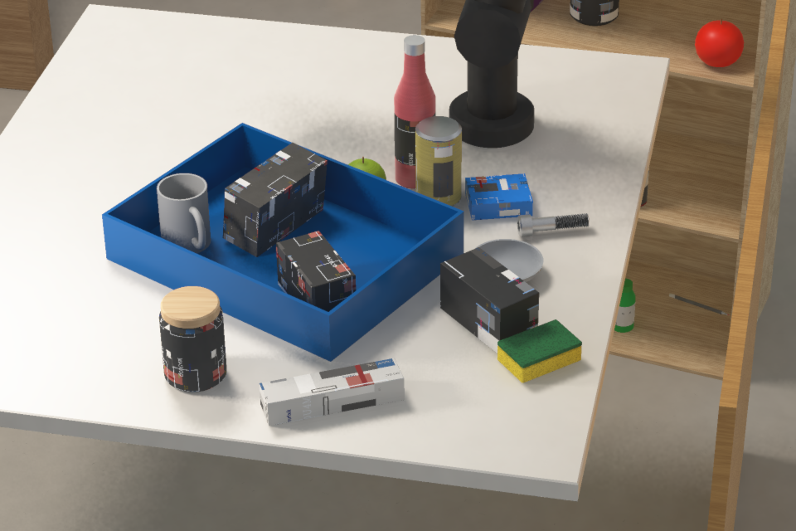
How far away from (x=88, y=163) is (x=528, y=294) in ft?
2.562

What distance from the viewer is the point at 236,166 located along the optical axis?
321.8cm

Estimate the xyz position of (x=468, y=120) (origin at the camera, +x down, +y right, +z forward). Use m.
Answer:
(-0.218, 0.105, 3.276)

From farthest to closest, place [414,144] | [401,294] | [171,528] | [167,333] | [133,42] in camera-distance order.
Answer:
[171,528] → [133,42] → [414,144] → [401,294] → [167,333]

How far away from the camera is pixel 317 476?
3.890 metres

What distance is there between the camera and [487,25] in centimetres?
316.7

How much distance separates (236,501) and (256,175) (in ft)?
3.168

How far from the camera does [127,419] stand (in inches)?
108.59

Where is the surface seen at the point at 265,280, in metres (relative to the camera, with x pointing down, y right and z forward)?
(0.020, -0.182, 2.999)

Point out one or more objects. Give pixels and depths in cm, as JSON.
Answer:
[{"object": "can", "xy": [439, 159], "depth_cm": 308.9}, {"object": "jar", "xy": [192, 338], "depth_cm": 274.6}]

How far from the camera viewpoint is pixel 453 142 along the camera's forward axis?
10.111 ft

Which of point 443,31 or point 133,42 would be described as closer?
point 133,42

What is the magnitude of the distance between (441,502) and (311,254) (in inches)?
40.17

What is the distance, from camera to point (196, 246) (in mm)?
3021

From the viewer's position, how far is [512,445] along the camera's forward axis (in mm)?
2707

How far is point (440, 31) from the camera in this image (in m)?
4.017

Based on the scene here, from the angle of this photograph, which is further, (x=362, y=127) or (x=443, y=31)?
(x=443, y=31)

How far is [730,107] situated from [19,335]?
1718 millimetres
